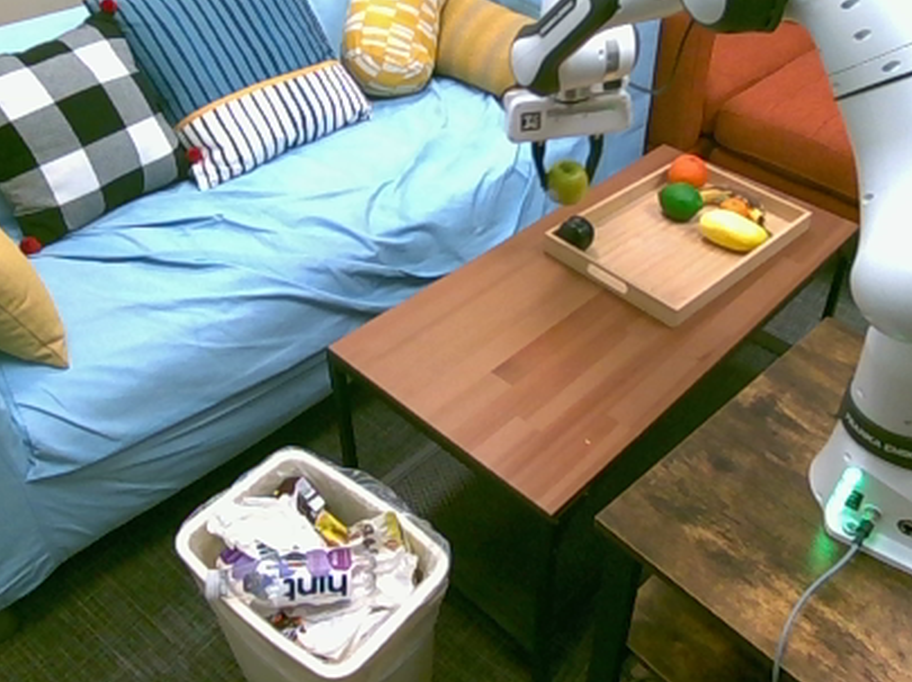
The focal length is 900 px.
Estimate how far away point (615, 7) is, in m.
1.04
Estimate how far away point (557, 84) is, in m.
1.19
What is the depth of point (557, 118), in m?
1.38
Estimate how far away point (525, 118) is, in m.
1.37
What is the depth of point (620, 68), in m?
1.23
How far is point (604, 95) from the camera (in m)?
1.36
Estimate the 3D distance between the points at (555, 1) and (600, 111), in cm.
20.3
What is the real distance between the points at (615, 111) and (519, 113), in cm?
15.4
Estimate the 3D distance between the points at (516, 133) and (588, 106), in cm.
11.8
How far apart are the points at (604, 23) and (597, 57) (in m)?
0.14
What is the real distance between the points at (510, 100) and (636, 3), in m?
0.36
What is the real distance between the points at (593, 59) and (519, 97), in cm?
18.8
